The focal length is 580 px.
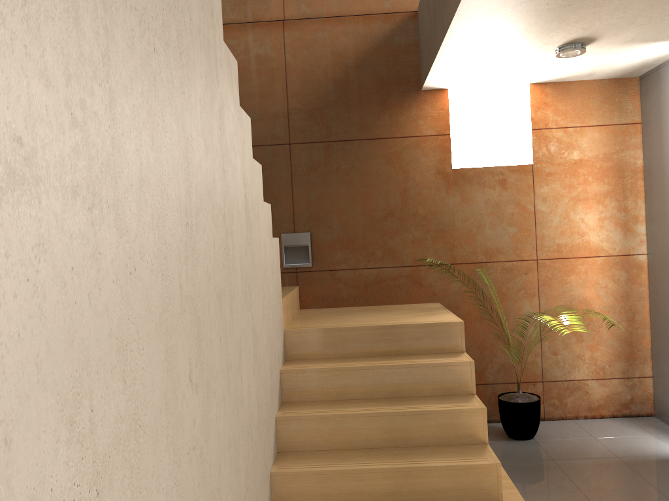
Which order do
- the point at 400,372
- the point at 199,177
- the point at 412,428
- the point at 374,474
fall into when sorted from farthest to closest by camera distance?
the point at 400,372 → the point at 412,428 → the point at 374,474 → the point at 199,177

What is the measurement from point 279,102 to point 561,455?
3125 mm

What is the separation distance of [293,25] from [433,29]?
4.07 feet

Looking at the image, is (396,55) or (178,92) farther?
(396,55)

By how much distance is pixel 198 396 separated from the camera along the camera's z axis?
156cm

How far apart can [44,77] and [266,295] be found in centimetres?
204

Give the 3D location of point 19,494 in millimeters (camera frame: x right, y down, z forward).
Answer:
(-400, 310, 737)

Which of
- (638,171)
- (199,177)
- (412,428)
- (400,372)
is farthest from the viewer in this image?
(638,171)

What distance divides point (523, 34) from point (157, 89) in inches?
99.2

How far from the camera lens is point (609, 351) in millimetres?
4320

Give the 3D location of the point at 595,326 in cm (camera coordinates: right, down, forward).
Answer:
(195, 57, 432)

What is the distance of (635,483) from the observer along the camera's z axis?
322 cm

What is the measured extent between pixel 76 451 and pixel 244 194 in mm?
1581

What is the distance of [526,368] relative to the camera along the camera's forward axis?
14.2 feet

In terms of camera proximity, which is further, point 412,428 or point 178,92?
point 412,428

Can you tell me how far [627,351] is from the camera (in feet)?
14.2

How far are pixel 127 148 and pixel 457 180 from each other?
11.4ft

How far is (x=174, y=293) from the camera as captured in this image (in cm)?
140

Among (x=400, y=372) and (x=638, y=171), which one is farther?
(x=638, y=171)

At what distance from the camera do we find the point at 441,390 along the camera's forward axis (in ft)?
10.2

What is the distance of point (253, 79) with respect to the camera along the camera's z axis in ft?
14.4

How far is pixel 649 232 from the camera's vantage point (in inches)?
167

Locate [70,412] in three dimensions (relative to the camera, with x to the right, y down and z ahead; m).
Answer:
(-0.40, 0.25, 0.88)
